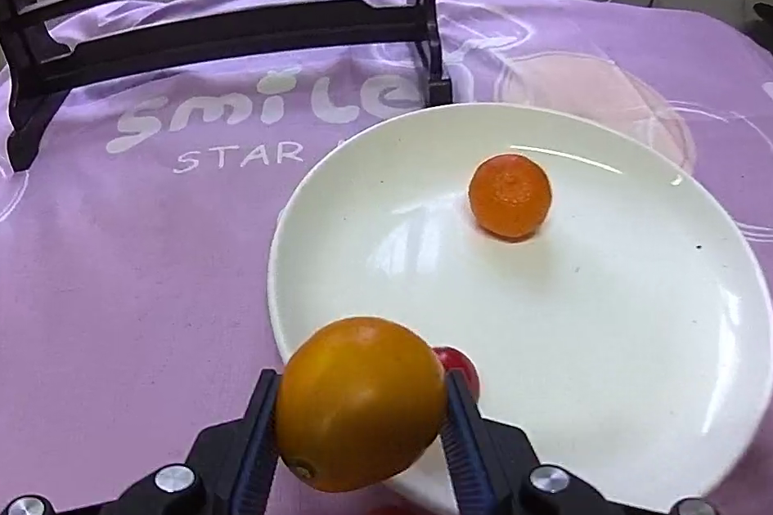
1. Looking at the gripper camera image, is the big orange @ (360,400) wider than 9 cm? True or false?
False
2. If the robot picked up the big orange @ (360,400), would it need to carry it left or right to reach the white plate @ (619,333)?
right
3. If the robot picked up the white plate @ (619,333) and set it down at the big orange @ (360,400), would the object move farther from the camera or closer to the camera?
closer
